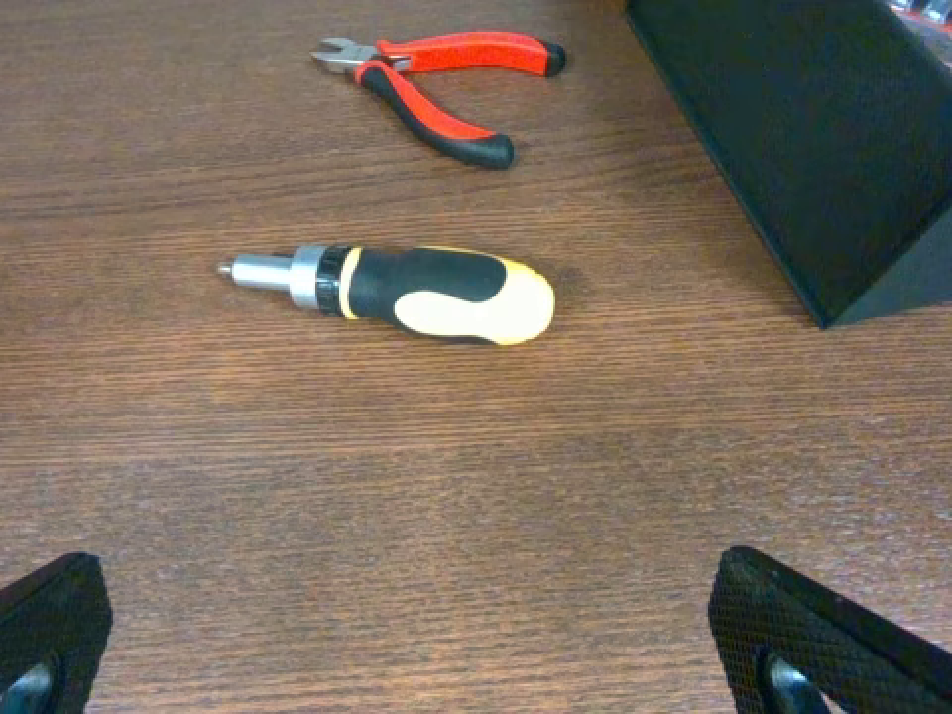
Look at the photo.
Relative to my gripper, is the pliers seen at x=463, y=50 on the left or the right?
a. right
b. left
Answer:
a
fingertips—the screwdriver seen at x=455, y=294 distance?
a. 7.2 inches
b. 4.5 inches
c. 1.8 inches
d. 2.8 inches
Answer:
b
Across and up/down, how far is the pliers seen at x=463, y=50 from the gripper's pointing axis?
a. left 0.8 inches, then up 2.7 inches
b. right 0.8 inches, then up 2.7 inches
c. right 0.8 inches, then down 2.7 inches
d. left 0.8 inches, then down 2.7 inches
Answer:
b
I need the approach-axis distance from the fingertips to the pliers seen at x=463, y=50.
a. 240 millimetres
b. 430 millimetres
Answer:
a
